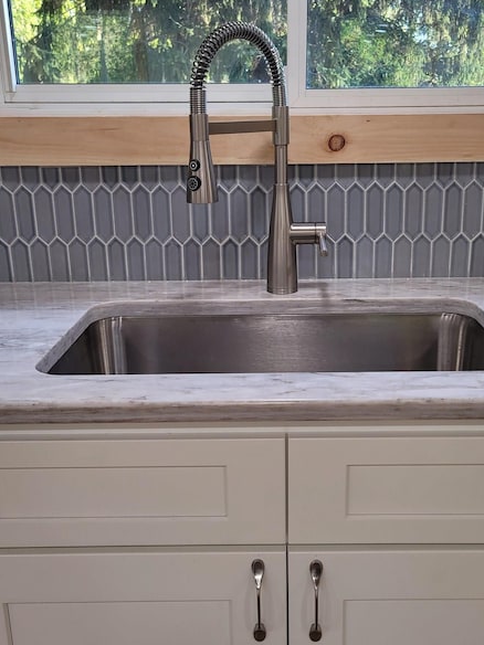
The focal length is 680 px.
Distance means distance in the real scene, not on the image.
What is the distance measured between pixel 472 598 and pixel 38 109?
124 centimetres

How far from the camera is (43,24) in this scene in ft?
4.66

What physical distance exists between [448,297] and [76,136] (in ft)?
2.64

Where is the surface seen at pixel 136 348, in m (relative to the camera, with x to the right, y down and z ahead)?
(-0.21, 0.05, 1.36)

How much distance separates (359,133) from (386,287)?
1.04 ft

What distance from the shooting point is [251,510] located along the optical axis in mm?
923

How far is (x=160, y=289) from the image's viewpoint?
4.66ft

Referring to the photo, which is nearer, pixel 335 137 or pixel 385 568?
pixel 385 568

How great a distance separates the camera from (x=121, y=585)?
0.96m

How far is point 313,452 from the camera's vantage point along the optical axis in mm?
900

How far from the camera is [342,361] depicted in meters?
1.34

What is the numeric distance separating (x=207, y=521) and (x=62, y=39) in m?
1.04

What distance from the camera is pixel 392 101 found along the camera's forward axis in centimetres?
142

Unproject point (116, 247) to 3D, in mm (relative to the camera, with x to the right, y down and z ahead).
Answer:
(-269, -160, 1471)

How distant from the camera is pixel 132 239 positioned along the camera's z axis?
1.47 metres

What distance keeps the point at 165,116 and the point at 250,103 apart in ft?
0.62

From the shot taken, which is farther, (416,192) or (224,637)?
(416,192)

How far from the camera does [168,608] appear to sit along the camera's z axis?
96 cm

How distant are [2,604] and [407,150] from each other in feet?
3.56

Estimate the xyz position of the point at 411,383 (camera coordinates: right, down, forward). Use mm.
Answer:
(230, 83, 910)

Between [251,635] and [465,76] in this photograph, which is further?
[465,76]
